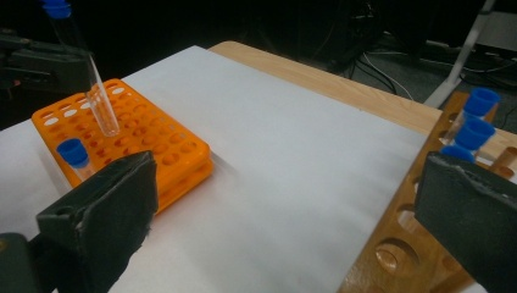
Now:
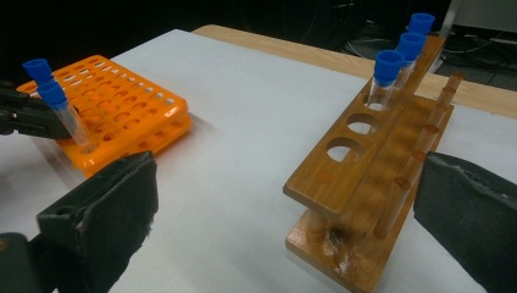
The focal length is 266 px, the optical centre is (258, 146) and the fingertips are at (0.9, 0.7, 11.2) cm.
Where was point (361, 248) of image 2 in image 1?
out of view
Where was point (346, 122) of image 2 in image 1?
[396, 213]
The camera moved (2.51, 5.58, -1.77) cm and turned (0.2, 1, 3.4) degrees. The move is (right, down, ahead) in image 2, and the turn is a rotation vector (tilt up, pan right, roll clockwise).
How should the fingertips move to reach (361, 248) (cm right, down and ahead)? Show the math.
In image 1: out of view, so can't triangulate
Depth ≈ 19.2 cm
Right of the camera = (x - centre x) * depth / focal length = (361 - 258) * 19.2 / 266 = 7.4 cm
Down from the camera = (y - centre y) * depth / focal length = (248 - 146) * 19.2 / 266 = 7.4 cm
From the fingertips = (right, down, depth) - fingertips = (7.4, 7.4, 19.2) - (0.9, 0.7, 11.2) = (6.5, 6.7, 8.0) cm
Is that point where the fingertips would close? no
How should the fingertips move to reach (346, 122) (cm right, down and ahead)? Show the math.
In image 1: (396, 213)
Lens distortion: small
With the camera's turn undone = (396, 213) rotated by (-0.2, -1, -3.4) degrees = (394, 205)
Shift in y = 205 - 122 = 83 px
Pixels from centre = 205 - 146 = 59 px
Depth = (focal length * move down - pixels from centre * move ahead) / shift = (266 * 5.58 - 59 * (-1.77)) / 83 = (1484.28 - (-104.43)) / 83 = 1588.71 / 83 = 19.1 cm
Right of the camera = (x - centre x) * depth / focal length = (346 - 258) * 19.1 / 266 = 6.3 cm
Down from the camera = (y - centre y) * depth / focal length = (122 - 146) * 19.1 / 266 = -1.7 cm
From the fingertips = (right, down, depth) - fingertips = (6.3, -1.7, 19.1) - (0.9, 0.7, 11.2) = (5.4, -2.4, 7.9) cm
Is that point where the fingertips would close? no
